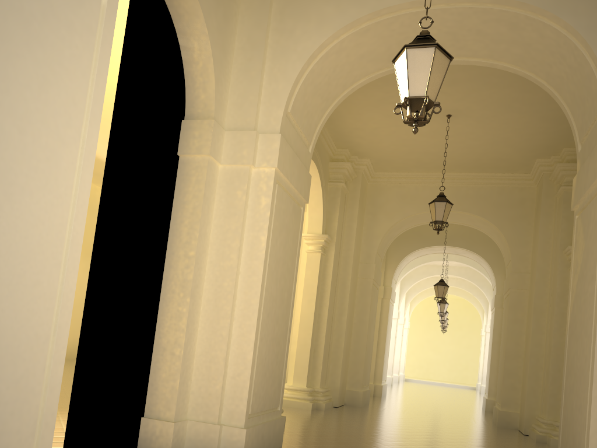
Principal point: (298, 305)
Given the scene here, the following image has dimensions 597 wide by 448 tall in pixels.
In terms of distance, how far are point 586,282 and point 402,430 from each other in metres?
5.64

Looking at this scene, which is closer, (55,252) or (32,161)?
(32,161)

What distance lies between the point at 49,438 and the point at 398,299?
83.4 ft

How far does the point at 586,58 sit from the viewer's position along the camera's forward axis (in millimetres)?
5565

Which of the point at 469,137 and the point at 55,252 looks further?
the point at 469,137

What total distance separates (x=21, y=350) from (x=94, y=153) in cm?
129

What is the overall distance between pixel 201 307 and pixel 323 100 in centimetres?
345

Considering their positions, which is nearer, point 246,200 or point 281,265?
point 246,200

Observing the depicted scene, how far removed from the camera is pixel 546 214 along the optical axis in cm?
1233

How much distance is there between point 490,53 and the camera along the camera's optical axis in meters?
6.76

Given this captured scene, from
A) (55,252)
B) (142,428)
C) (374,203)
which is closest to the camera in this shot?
(55,252)

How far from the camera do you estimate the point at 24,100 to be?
8.73 feet

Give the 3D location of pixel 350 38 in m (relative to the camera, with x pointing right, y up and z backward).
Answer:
(0.66, 3.37, -6.46)

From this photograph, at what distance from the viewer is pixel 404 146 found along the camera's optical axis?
492 inches

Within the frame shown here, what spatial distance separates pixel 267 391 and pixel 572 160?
9397mm

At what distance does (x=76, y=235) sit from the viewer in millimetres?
3102

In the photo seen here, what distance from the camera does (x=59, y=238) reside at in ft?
9.76

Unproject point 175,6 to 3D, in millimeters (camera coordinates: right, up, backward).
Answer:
(-1368, 3320, -5665)

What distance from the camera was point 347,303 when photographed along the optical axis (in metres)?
13.5

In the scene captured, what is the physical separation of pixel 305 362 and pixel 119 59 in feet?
25.1

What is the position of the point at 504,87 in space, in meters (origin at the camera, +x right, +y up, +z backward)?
(3.79, 4.01, -9.38)

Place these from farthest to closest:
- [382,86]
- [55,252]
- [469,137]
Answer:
[469,137] → [382,86] → [55,252]

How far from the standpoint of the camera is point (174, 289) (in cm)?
601
